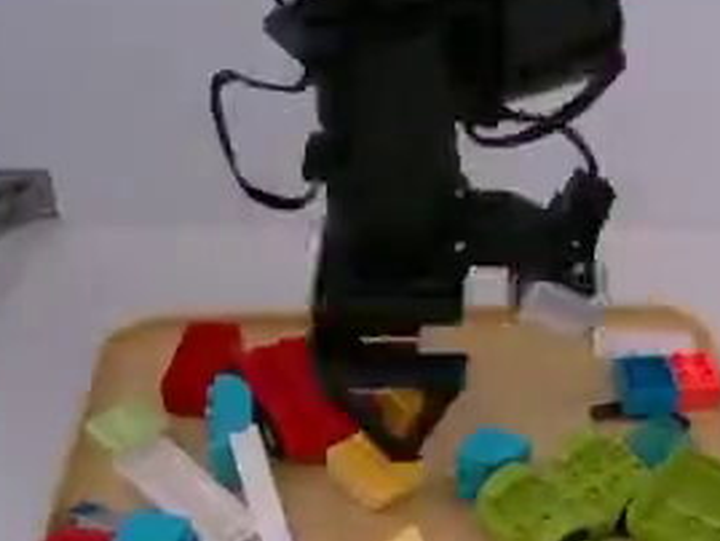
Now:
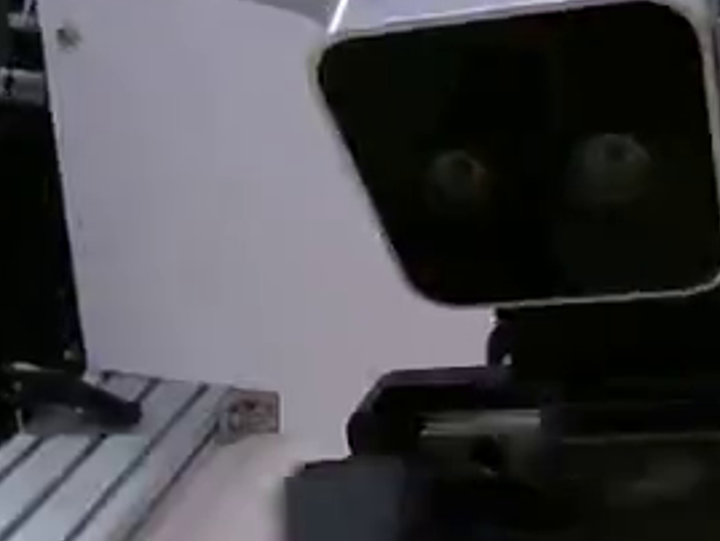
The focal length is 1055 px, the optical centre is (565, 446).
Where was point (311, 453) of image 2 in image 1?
[109, 239]
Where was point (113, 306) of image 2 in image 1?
out of view
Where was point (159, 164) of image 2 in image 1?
out of view
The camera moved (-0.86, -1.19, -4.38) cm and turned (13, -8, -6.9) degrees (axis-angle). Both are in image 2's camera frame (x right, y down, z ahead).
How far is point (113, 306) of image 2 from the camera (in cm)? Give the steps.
Same point in image 1: out of view, so can't triangulate
Estimated depth ≈ 83.8 cm
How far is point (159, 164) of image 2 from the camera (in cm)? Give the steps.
Same point in image 1: out of view, so can't triangulate
Estimated depth ≈ 77.9 cm
